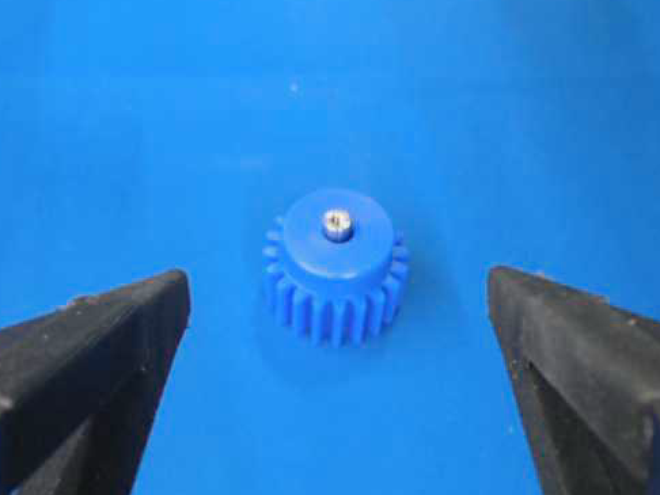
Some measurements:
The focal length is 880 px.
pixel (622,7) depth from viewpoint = 21.6 inches.
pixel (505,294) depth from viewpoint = 5.5 inches.
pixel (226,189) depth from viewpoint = 17.3 inches.
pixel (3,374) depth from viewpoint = 3.7 inches.
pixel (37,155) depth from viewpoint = 17.5 inches.
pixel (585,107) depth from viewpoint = 19.4 inches.
